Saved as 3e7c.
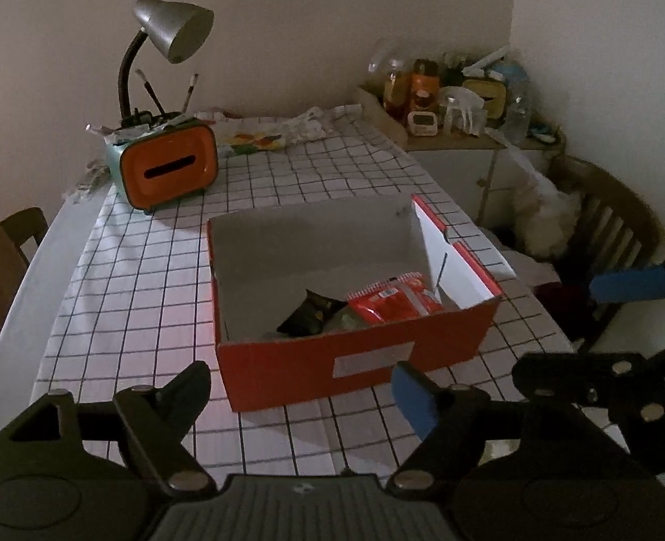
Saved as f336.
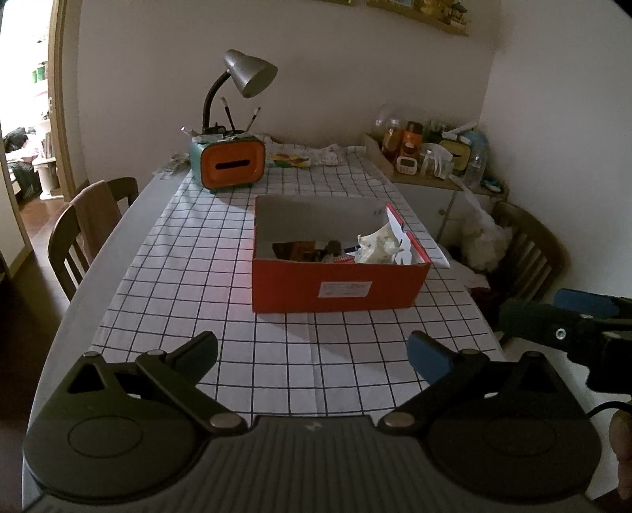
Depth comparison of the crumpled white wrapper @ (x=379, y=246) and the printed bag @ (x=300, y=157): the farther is the printed bag.
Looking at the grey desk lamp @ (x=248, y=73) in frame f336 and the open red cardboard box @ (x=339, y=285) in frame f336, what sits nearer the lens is the open red cardboard box.
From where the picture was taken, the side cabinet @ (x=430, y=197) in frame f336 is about 40.3 inches away.
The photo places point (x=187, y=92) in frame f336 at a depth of 37.0 inches.
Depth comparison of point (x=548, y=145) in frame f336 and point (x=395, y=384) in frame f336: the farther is point (x=548, y=145) in frame f336.
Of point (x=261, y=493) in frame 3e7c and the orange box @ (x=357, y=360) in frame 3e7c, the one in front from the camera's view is point (x=261, y=493) in frame 3e7c.
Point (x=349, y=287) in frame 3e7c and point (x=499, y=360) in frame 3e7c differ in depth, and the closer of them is point (x=499, y=360) in frame 3e7c.
